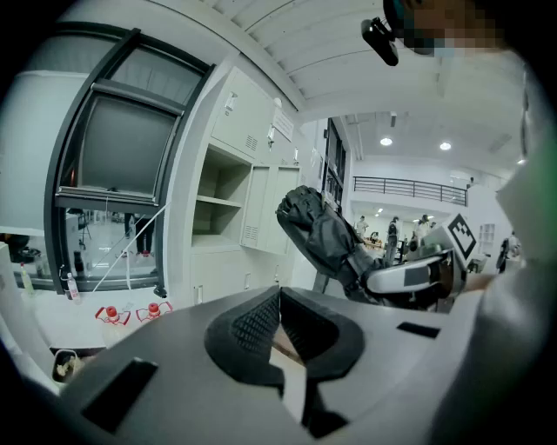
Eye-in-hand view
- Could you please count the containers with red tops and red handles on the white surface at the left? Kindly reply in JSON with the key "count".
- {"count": 2}
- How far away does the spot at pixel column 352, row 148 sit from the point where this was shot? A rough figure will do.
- ~5.4 m.
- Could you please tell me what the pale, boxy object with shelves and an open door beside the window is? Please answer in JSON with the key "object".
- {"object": "storage cabinet"}
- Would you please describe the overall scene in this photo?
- This is a wide-angle view of a bright indoor space with white walls, pale cabinets and a dark-framed window on the left. Black gripper fingers are in the foreground, with a black hand-like object on a mechanical arm beyond them. In the background, there is an upper level with a dark railing and some ceiling lights.
